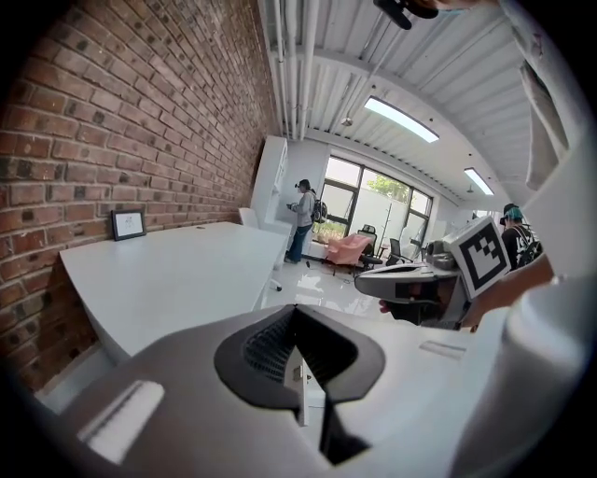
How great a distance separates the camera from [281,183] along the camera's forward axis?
242.8 centimetres

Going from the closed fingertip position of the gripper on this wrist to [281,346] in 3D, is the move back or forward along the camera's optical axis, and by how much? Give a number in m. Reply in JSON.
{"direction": "back", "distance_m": 0.026}

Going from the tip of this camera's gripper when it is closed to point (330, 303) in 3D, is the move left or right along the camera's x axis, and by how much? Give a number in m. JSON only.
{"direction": "right", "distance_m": 0.457}

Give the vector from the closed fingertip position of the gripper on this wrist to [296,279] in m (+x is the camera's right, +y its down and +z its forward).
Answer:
(-0.006, 0.611, 2.074)

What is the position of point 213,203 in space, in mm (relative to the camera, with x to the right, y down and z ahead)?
(-669, -282, 1027)

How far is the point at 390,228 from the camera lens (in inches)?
139.45

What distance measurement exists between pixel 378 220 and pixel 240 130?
12.159ft

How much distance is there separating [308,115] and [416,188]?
12.123 ft

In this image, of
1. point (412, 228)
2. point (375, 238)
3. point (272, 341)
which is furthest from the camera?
point (412, 228)

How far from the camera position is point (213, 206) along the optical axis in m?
1.044

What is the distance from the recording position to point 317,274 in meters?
2.563

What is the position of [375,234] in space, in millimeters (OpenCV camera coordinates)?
(1977, -78, 3232)

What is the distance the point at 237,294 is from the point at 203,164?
89.4cm

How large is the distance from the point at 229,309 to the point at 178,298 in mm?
119

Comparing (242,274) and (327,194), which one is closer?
(242,274)

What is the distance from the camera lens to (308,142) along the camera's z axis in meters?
2.852

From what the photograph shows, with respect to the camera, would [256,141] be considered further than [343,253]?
No

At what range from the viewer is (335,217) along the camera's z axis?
3.469 m

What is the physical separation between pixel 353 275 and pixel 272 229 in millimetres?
2118

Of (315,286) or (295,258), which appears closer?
(315,286)

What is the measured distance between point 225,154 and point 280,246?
0.868 m

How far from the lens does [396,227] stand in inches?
139.77

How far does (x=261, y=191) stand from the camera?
1770 millimetres

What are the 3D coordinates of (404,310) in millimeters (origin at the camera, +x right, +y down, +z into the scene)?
(140, 94, 144)

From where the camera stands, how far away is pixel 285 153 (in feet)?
6.476

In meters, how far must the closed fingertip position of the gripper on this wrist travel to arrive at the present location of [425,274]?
0.135

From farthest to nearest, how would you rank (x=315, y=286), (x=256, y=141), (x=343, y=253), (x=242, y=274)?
(x=343, y=253) → (x=315, y=286) → (x=256, y=141) → (x=242, y=274)
